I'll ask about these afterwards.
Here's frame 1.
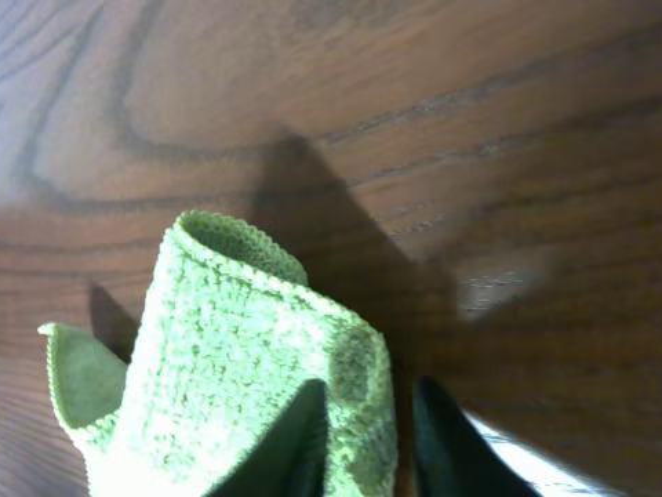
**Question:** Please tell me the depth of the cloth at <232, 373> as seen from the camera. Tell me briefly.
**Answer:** Looks like 10.4cm.

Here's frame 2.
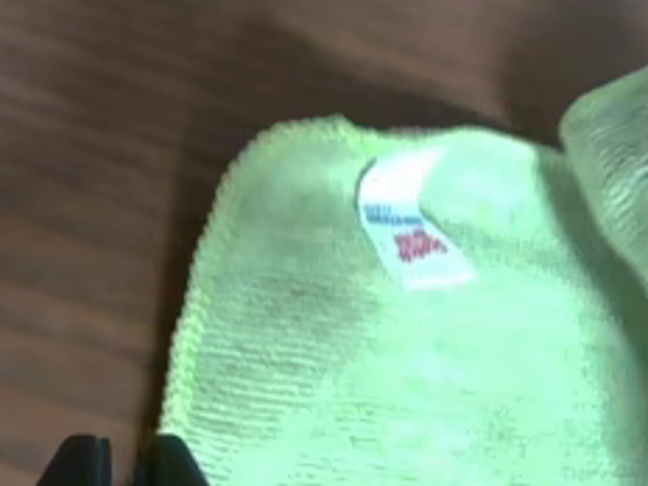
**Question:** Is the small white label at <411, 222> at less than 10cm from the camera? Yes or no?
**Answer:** No.

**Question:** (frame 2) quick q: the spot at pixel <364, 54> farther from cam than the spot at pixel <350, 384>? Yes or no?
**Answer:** Yes.

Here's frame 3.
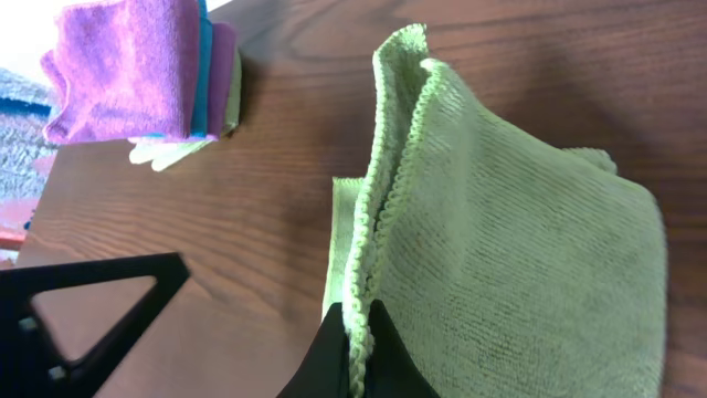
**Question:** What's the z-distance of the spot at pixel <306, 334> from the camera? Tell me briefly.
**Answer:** That's 24.6cm.

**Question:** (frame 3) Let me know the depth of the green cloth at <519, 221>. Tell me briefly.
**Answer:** Roughly 15.1cm.

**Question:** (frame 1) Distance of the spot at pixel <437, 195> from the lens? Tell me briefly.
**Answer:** Depth: 9.5cm.

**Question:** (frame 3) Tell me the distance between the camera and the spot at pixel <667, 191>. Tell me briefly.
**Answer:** Depth: 15.9cm.

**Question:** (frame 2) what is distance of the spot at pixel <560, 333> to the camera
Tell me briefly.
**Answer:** The camera is 21.9cm from the spot at pixel <560, 333>.

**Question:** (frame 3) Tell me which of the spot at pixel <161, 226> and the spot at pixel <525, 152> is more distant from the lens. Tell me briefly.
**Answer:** Probably the spot at pixel <161, 226>.

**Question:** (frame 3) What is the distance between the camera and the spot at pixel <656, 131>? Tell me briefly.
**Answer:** Roughly 16.7cm.

